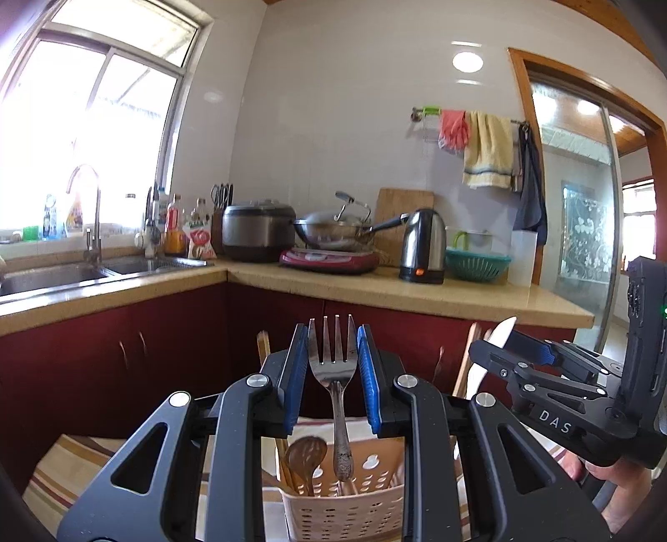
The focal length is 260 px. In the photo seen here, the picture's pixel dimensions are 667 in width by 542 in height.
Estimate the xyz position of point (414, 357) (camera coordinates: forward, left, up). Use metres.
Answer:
(0.600, -0.205, -0.223)

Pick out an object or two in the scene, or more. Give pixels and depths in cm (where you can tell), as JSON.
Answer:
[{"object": "fork", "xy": [332, 367], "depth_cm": 11.6}, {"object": "caddy", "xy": [334, 511]}]

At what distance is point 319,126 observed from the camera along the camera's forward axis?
1225mm

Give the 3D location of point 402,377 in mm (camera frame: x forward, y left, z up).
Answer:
(79, -23, -36)

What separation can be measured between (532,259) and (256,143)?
61.08 inches

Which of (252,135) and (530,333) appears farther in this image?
(252,135)

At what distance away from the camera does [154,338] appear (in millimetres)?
527

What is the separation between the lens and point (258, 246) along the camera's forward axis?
91.0cm

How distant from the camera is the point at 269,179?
1364mm

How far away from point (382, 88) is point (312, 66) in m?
0.491

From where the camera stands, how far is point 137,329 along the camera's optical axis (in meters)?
0.475

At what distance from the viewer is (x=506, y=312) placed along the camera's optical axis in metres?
0.503

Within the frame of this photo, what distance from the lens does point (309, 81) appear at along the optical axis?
3.969ft

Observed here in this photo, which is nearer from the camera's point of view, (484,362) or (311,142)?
(484,362)

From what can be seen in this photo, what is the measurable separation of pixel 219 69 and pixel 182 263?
4.198ft

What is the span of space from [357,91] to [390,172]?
1.660 ft

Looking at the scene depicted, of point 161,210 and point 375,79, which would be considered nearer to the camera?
point 161,210

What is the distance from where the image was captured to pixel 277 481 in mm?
142
